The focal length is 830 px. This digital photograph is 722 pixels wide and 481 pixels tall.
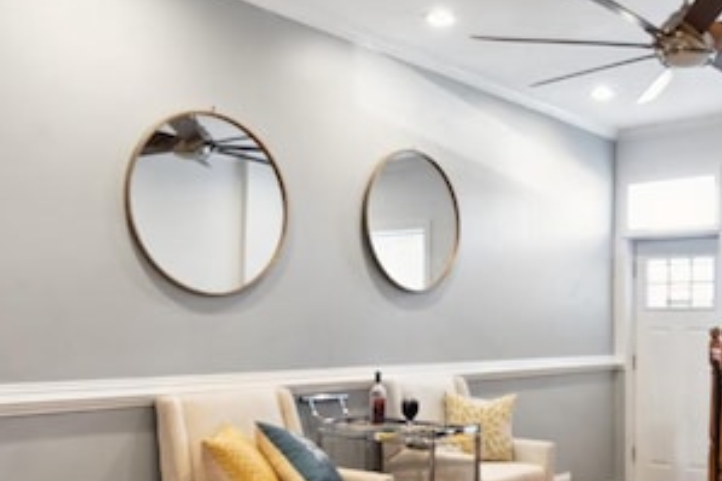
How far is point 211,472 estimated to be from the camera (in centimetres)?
337

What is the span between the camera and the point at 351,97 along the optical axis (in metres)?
4.55

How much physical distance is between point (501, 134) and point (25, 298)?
312 centimetres

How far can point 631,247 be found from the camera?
6.26 m

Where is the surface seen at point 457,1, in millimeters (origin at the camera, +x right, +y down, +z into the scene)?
(480, -1137, 4118)

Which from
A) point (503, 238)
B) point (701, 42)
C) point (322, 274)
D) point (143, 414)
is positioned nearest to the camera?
point (701, 42)

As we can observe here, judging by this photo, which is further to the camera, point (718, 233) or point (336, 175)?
point (718, 233)

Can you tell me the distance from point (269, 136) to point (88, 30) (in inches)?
35.0

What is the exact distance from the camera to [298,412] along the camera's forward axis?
4.11 metres

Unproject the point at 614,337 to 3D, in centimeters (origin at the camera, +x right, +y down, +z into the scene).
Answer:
(195, 74, 617)

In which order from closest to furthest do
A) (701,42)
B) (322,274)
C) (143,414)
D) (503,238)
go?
(701,42), (143,414), (322,274), (503,238)

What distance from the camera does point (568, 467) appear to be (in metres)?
5.60

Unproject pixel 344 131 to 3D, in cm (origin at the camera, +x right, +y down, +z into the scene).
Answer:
(-7, -55, 450)

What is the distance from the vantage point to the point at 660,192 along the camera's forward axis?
20.1 ft

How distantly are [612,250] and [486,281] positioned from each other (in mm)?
1564

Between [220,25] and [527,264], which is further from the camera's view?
[527,264]

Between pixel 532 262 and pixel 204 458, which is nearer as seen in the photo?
pixel 204 458

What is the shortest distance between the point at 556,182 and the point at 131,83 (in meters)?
3.12

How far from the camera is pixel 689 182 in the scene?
5.94 metres

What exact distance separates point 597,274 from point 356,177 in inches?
97.0

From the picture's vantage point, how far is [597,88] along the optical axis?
17.3 feet

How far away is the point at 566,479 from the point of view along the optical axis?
18.3 ft

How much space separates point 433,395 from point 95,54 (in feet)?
7.44
